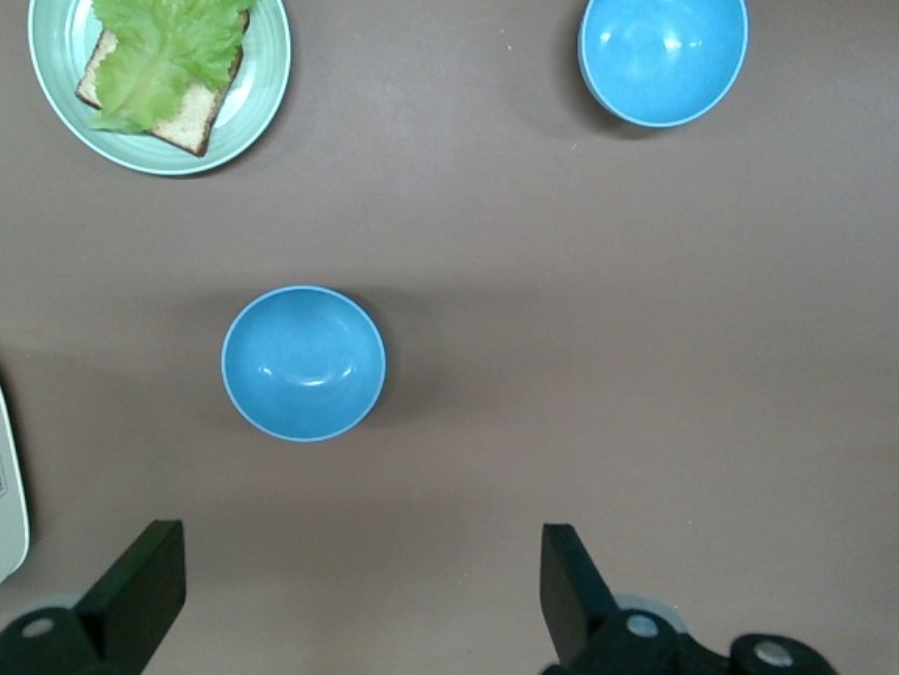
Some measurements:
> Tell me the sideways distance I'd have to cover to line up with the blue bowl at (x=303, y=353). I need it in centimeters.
8.1 cm left
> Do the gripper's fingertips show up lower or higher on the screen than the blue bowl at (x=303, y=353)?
lower
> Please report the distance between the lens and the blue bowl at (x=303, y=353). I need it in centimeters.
54.2 cm
